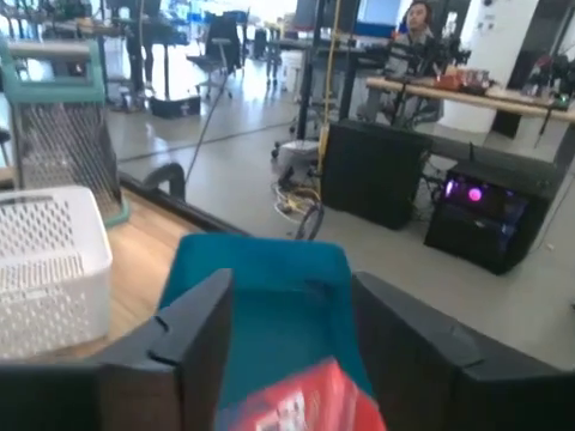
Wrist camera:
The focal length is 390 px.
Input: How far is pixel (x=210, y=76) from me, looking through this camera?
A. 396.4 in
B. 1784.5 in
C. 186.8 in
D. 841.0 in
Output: C
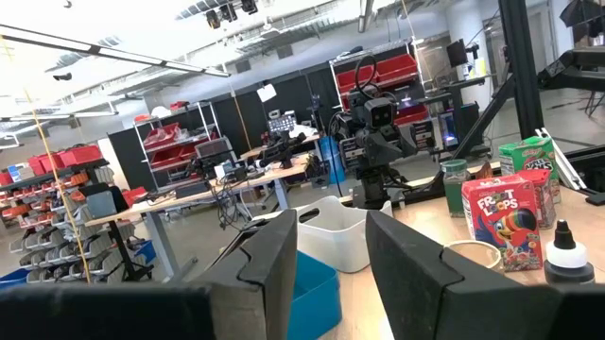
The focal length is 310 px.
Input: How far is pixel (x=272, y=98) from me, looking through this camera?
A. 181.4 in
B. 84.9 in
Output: A
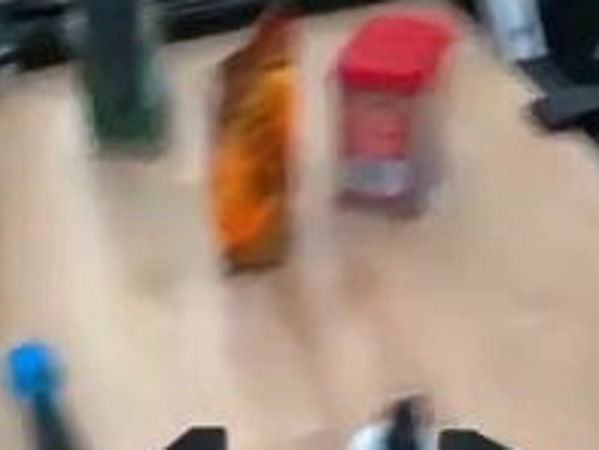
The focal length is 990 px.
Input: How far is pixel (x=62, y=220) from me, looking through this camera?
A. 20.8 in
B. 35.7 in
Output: A
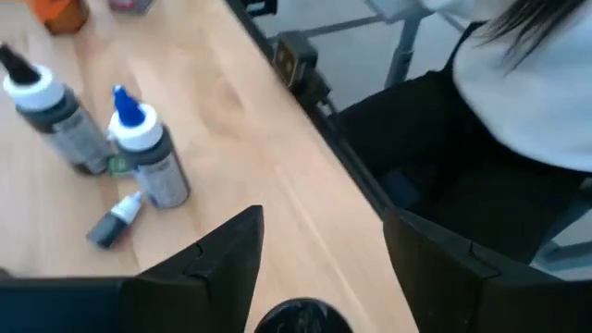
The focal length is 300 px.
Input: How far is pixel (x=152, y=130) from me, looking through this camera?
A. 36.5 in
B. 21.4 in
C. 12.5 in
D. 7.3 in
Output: D
